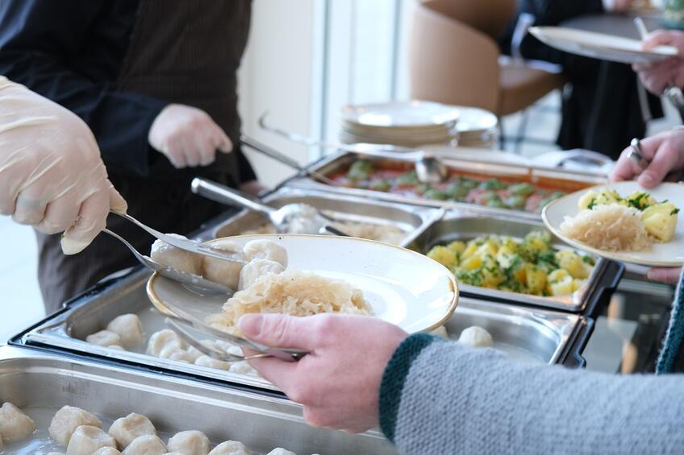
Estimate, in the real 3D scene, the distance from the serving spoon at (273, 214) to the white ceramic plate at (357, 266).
41.8 cm
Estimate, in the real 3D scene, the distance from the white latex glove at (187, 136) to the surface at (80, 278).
24.7 cm
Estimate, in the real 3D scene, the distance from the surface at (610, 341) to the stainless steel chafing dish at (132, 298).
59.4 cm
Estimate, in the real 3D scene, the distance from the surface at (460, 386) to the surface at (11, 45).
82.9 cm
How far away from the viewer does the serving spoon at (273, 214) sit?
151.2 cm
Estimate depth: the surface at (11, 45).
150.9 cm
